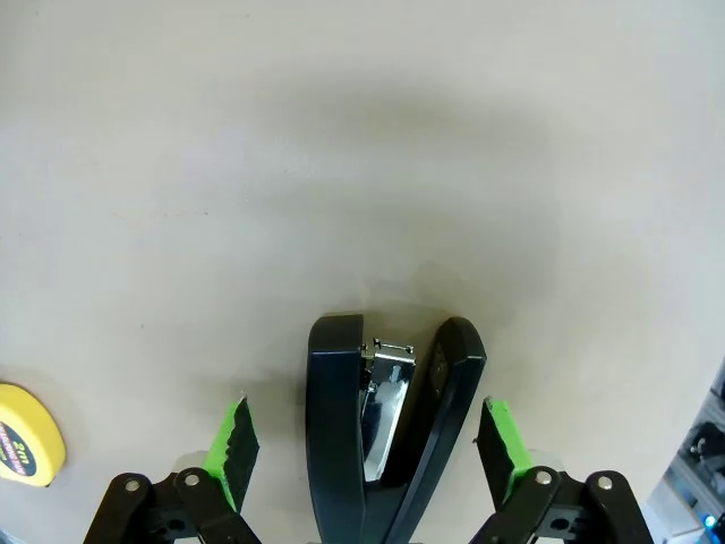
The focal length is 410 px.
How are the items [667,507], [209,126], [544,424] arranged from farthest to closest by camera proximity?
[667,507] → [544,424] → [209,126]

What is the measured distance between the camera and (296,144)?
13.1 centimetres

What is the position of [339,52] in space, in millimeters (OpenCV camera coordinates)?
(-8, -76, 122)

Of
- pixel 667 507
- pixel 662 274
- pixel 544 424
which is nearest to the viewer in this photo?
pixel 662 274

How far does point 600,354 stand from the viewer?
0.533 feet

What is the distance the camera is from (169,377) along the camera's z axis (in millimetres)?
157

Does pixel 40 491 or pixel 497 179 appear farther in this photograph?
pixel 40 491

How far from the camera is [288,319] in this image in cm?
15.0

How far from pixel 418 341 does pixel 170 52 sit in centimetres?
14.1

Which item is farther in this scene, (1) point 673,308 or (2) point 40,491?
(2) point 40,491

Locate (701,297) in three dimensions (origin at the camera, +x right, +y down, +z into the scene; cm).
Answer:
(17.2, 0.8, 15.7)

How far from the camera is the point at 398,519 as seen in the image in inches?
5.82

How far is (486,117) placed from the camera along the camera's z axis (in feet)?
0.427

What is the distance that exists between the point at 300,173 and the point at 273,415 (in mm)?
98

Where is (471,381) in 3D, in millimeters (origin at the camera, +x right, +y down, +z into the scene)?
(35, 32, 126)

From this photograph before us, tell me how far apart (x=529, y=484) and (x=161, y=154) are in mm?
153

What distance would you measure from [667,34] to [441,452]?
0.652 feet

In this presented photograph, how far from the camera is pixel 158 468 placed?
17.4cm

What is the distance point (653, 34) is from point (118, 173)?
0.222 m

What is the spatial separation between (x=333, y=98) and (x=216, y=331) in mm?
96

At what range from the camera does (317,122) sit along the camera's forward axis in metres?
0.129

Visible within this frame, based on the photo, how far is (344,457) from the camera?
136 millimetres
